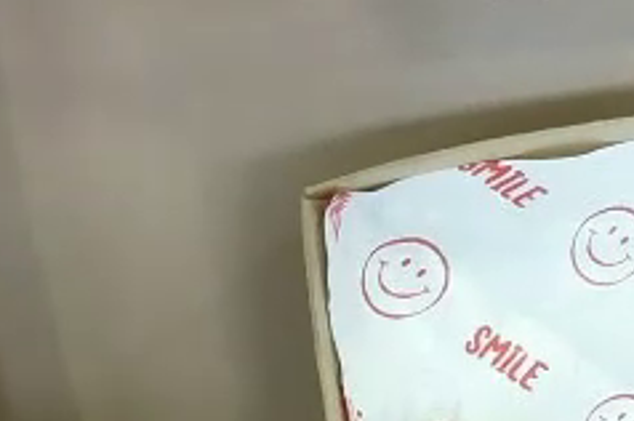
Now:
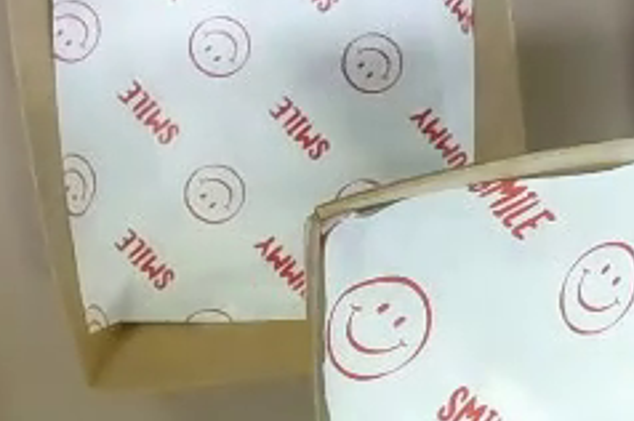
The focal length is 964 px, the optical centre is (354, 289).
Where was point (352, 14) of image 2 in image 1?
out of view
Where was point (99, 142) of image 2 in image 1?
out of view
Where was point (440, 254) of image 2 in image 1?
moved
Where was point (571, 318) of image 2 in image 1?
moved
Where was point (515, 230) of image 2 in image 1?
moved
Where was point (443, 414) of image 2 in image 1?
moved
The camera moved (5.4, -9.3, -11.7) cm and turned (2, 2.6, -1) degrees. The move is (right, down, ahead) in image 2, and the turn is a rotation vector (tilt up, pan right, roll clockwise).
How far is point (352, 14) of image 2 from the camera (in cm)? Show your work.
Match in image 1: out of view, so can't triangulate
Depth ≈ 27.4 cm
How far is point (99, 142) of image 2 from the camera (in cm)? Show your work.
Match in image 1: out of view, so can't triangulate
Depth ≈ 27.6 cm
